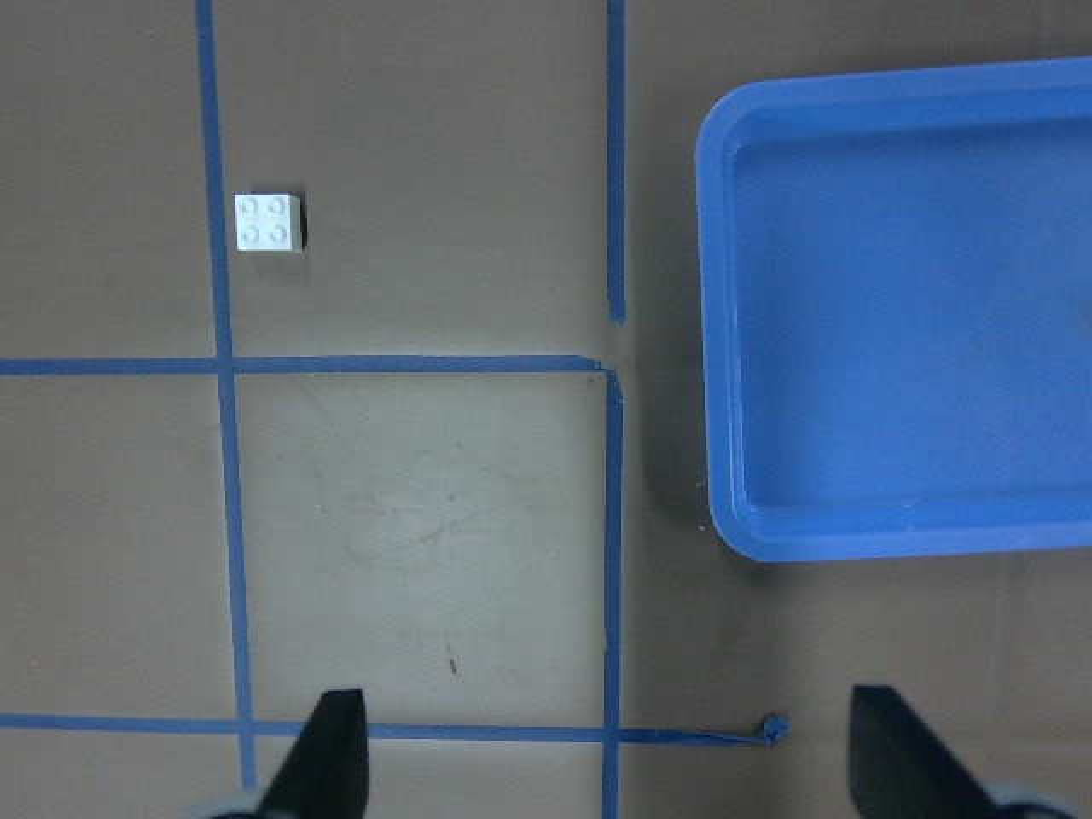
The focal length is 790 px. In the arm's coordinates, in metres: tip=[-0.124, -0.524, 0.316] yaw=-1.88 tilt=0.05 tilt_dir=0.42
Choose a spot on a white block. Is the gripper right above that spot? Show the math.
White block: pixel (267, 217)
Spot straight below the gripper: (593, 465)
Gap right in the image ≈ -0.190 m
Gap up in the image ≈ 0.154 m
Image right, in the arm's axes = (cos(yaw), sin(yaw)) = (cos(-1.88), sin(-1.88)) = (-0.304, -0.953)
Image up, in the arm's axes = (-sin(yaw), cos(yaw)) = (0.953, -0.304)
Move = gap right × image right + gap up × image up = -0.190 × (-0.304, -0.953) + 0.154 × (0.953, -0.304) = (0.205, 0.134) m
Target = tip + move = (-0.124, -0.524) + (0.205, 0.134) = (0.081, -0.390) m
Length of the move = √(0.205² + 0.134²) = 0.245 m
Lined up (within 0.02 m)? 0.245 ≥ 0.02, so no
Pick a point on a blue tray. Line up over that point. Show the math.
Blue tray: pixel (896, 220)
Spot straight below the gripper: (593, 465)
Gap right in the image ≈ 0.177 m
Gap up in the image ≈ 0.142 m
Image right, in the arm's axes = (cos(yaw), sin(yaw)) = (cos(-1.88), sin(-1.88)) = (-0.304, -0.953)
Image up, in the arm's axes = (-sin(yaw), cos(yaw)) = (0.953, -0.304)
Move = gap right × image right + gap up × image up = 0.177 × (-0.304, -0.953) + 0.142 × (0.953, -0.304) = (0.082, -0.212) m
Target = tip + move = (-0.124, -0.524) + (0.082, -0.212) = (-0.042, -0.736) m
Length of the move = √(0.082² + (-0.212)²) = 0.227 m
Lined up to begin with (within 0.02 m)? 0.227 ≥ 0.02, so no
